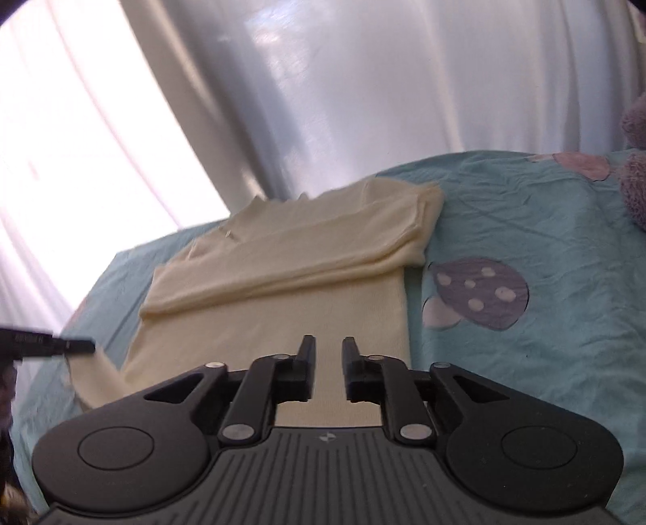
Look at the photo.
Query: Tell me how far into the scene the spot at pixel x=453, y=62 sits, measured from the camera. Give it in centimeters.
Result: 37cm
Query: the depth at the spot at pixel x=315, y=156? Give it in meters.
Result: 0.54m
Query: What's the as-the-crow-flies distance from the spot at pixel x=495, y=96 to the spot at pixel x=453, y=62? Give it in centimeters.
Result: 9cm
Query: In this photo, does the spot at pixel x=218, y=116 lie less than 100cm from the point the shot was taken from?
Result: Yep
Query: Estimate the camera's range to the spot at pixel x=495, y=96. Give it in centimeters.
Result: 39cm
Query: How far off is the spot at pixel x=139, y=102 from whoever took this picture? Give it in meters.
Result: 0.45m
